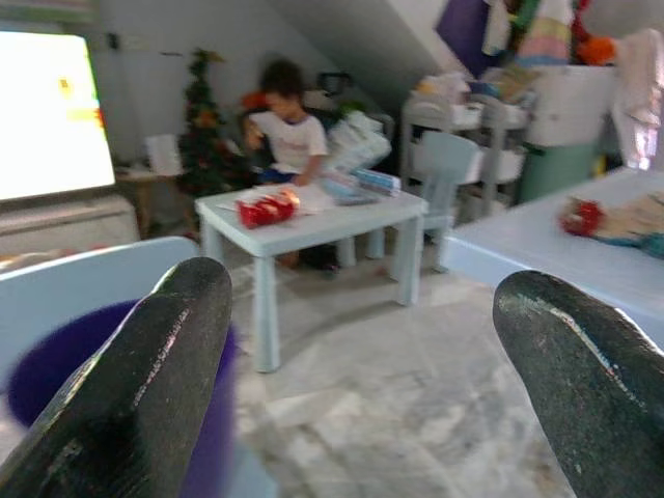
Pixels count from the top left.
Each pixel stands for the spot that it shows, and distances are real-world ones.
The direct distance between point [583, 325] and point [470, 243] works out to 17.8 inches.
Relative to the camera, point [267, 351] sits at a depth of 51.3 inches.
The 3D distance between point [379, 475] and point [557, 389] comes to 42.2 inches.
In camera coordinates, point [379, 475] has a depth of 39.9 inches.
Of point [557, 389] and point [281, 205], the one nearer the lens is point [557, 389].
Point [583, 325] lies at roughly 2.8 inches from the camera.
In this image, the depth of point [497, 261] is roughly 18.7 inches.
